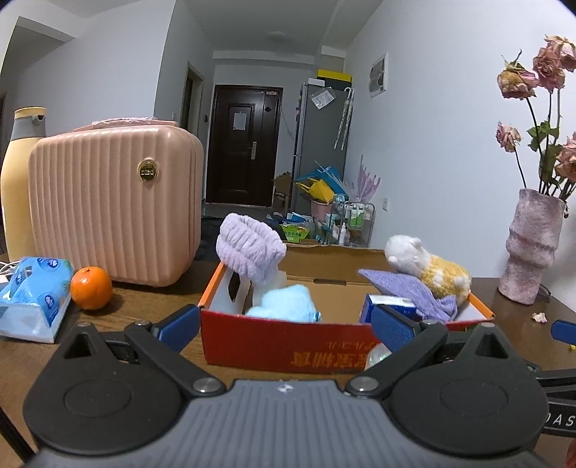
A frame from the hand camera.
Euclidean distance the surface at (244, 55) to the surface at (67, 168)	446cm
depth order the surface at (67, 168) vs the surface at (244, 55) - farther	The surface at (244, 55)
the surface at (319, 266) distance to camera	46cm
estimated depth of the surface at (296, 190)	290cm
farther from lens, the surface at (86, 70) or the surface at (253, 66)	The surface at (253, 66)
point-to-point distance the surface at (181, 22)–the surface at (296, 190)	241cm
depth at the surface at (181, 22)	207cm
3D dist the surface at (86, 70) to the surface at (253, 66)	280cm
